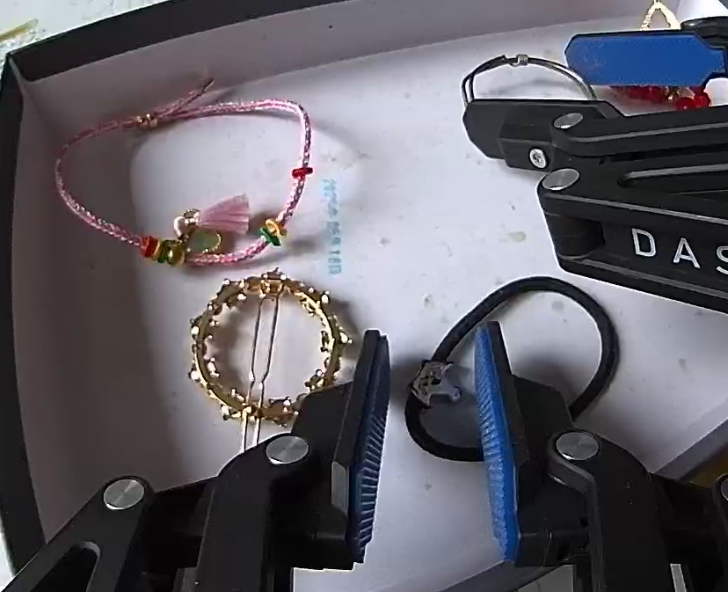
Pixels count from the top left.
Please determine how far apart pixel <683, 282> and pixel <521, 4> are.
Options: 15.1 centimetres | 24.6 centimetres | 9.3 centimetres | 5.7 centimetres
15.1 centimetres
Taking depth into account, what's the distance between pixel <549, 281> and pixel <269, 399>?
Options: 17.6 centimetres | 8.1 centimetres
8.1 centimetres
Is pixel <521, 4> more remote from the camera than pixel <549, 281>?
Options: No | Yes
Yes
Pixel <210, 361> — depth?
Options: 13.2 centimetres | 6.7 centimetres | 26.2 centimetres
13.2 centimetres
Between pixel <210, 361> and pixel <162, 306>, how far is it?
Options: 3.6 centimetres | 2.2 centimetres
2.2 centimetres
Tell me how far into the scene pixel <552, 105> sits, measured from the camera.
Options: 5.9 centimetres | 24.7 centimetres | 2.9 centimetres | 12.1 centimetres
12.1 centimetres
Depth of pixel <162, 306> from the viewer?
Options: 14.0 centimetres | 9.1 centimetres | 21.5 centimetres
14.0 centimetres
